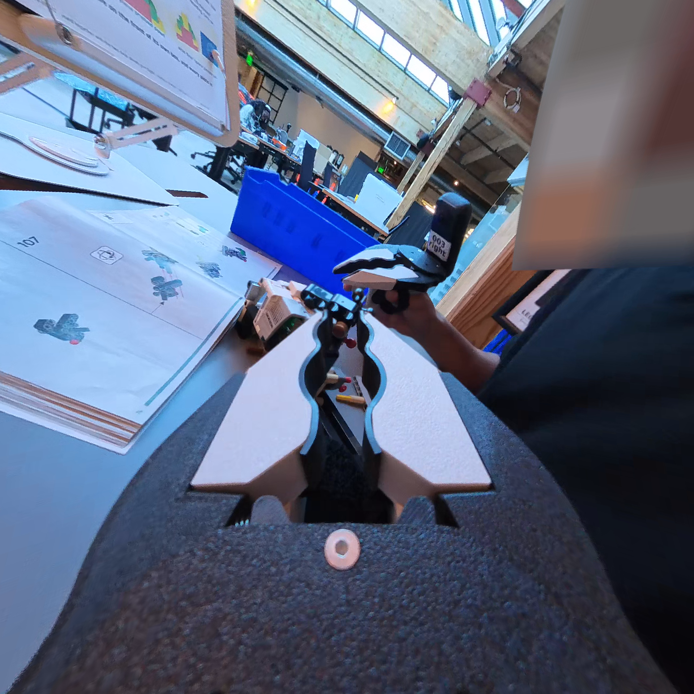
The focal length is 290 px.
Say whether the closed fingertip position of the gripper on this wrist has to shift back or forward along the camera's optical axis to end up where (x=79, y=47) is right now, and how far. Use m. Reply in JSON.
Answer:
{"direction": "forward", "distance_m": 0.081}

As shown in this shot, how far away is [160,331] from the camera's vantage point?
22.1cm

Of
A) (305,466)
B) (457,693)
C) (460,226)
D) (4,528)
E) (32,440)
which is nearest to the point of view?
(457,693)

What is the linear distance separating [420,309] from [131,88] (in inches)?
15.65

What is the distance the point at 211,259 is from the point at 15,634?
0.346m

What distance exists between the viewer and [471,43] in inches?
161.24

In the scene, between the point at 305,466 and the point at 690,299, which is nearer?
the point at 305,466

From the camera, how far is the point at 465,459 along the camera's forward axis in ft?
0.227

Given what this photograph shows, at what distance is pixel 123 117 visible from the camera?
7.395 ft

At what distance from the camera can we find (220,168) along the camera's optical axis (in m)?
3.590

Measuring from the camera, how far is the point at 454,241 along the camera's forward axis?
375 millimetres

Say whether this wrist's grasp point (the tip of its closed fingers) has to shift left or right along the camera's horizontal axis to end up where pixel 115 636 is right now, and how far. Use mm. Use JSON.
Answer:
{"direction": "left", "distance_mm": 32}

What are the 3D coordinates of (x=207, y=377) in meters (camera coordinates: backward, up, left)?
(-0.221, -0.023, 0.106)

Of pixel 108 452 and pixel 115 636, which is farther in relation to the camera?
pixel 108 452

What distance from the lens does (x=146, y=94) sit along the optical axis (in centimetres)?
30.1

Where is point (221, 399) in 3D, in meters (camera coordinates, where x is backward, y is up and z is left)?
(-0.086, -0.016, 0.037)

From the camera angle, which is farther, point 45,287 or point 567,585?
point 45,287

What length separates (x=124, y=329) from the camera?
0.207m

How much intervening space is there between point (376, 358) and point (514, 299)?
778 mm

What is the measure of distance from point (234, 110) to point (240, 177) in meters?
4.634

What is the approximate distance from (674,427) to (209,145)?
19.255ft

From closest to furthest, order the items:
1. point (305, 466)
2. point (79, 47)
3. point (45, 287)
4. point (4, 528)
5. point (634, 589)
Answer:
point (305, 466)
point (4, 528)
point (634, 589)
point (45, 287)
point (79, 47)

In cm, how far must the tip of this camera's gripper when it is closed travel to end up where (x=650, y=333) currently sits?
22.8

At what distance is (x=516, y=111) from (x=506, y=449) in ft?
20.099

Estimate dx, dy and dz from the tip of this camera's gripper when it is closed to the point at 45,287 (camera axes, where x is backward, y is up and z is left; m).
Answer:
(-0.044, 0.025, 0.204)

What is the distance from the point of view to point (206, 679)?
3.7 centimetres

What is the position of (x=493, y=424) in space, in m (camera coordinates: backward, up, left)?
(-0.078, -0.021, -0.039)
